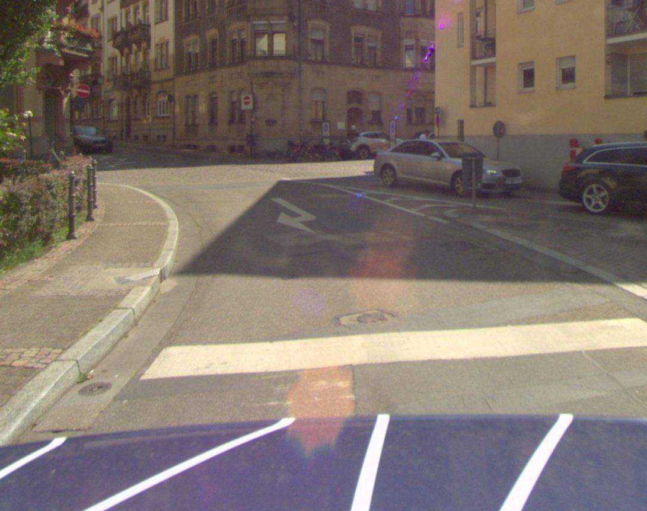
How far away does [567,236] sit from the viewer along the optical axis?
8.05 metres

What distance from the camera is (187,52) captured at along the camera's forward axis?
116ft

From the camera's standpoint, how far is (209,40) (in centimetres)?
3296

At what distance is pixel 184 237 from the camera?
952 cm

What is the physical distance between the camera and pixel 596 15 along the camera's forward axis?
1426 centimetres

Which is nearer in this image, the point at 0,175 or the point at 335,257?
the point at 335,257

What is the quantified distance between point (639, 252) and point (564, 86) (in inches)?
437

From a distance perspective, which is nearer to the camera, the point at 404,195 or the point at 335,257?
the point at 335,257

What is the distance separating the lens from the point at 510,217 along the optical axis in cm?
1017

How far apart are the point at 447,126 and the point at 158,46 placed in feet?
84.6

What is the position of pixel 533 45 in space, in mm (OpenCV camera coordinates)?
(7053, -6947, 16471)

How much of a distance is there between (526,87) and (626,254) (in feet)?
45.6

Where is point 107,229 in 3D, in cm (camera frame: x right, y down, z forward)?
(-343, -49, 930)

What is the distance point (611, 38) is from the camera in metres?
14.1

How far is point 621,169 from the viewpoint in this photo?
945cm

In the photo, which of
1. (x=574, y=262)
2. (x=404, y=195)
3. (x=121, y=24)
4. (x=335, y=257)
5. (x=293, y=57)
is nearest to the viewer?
(x=574, y=262)

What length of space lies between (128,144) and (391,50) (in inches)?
810

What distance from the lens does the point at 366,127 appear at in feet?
105

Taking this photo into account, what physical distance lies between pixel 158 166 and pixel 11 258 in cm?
1917

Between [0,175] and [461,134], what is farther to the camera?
[461,134]

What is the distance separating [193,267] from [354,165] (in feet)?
60.5

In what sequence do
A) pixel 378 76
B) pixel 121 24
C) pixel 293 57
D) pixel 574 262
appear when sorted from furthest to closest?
pixel 121 24 → pixel 378 76 → pixel 293 57 → pixel 574 262

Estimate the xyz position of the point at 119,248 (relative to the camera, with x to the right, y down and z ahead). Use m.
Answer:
(-2.75, -0.16, 7.91)
